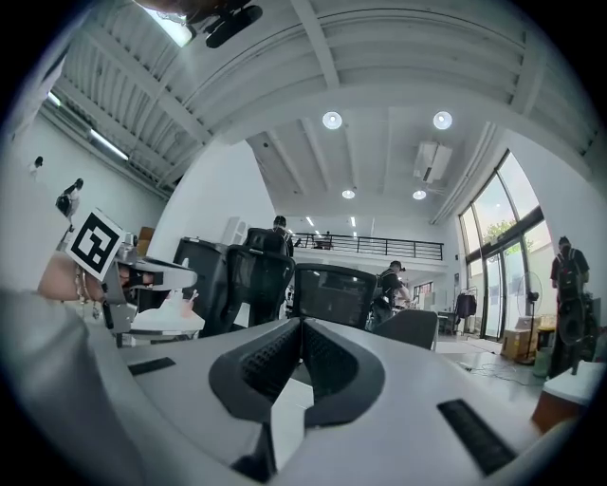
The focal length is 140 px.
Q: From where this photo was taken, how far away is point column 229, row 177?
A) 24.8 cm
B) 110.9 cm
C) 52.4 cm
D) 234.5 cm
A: D) 234.5 cm
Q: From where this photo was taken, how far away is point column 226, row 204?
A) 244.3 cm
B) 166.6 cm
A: A) 244.3 cm
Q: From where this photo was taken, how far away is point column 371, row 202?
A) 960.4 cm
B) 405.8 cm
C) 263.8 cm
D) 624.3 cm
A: D) 624.3 cm
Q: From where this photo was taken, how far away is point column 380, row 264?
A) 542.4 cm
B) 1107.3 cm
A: A) 542.4 cm
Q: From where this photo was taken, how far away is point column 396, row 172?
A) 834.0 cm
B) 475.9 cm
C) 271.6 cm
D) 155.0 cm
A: B) 475.9 cm
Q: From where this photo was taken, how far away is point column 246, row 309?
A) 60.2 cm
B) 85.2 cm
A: B) 85.2 cm
